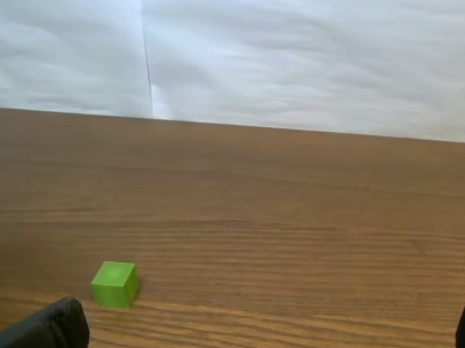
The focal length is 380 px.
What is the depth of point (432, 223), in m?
0.432
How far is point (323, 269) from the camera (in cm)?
35.9
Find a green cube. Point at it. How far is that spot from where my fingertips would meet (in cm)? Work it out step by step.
Where the fingertips would meet: pixel (271, 321), depth ≈ 9.9 cm
Green cube: pixel (116, 278), depth ≈ 30.7 cm
Forward = object depth - fingertip depth = 30.7 - 9.9 = 20.8 cm
Right of the fingertips ≈ -12.5 cm
Down from the fingertips ≈ 2.9 cm
Distance = √(forward² + right² + down²) = √(20.8² + (-12.5)² + 2.9²) = 24.4 cm
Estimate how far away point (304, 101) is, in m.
0.607
